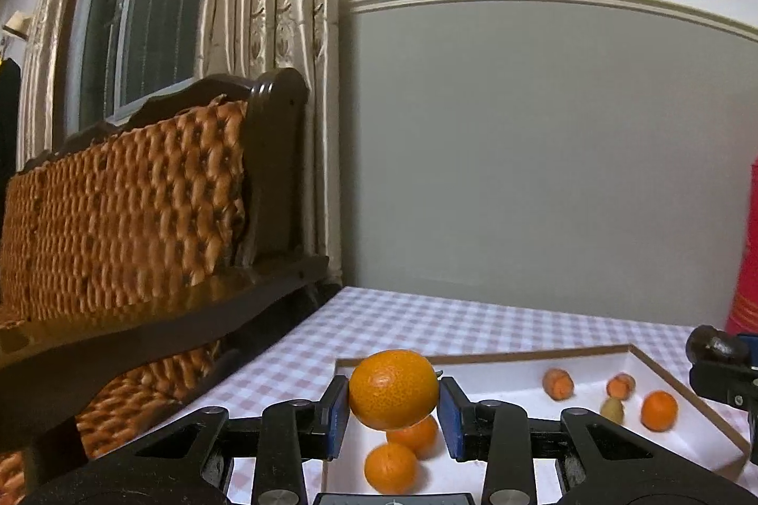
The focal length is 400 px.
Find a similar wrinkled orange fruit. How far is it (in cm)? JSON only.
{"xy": [393, 389], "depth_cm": 13.6}
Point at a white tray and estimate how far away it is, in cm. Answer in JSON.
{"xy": [700, 437], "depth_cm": 26.2}
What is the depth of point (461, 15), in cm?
56.2
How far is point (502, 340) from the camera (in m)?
0.515
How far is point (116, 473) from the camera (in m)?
0.058
